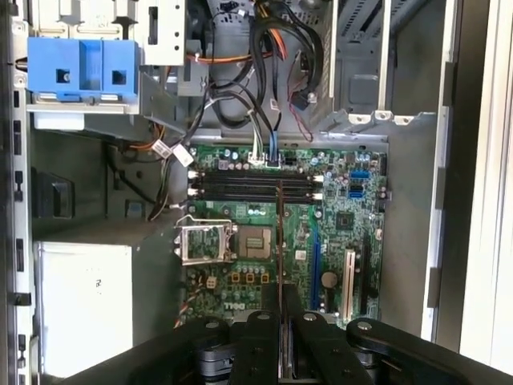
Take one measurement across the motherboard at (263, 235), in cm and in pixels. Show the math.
Physical size ~ 24.2 cm
Edge pixels: (182, 233), (381, 239)
Apparent size = sqrt((381 - 182)**2 + (239 - 233)**2) = 199 px
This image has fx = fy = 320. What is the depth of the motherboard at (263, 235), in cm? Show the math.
Depth = focal length * physical size / apparent size = 320 * 24.2 / 199 = 38.9 cm
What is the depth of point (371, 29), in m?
0.34
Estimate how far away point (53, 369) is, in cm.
26.6
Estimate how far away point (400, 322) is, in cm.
33.3
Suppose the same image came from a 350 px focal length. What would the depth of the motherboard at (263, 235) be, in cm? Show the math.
Depth = focal length * physical size / apparent size = 350 * 24.2 / 199 = 42.6 cm
